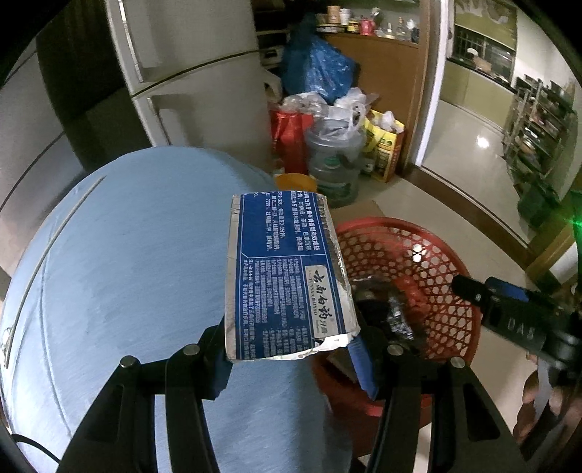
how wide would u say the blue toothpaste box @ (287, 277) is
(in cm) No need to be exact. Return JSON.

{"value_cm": 5}

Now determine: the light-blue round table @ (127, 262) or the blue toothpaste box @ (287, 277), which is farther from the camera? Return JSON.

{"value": "light-blue round table"}

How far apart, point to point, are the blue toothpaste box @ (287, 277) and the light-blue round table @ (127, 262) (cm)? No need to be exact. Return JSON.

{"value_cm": 23}

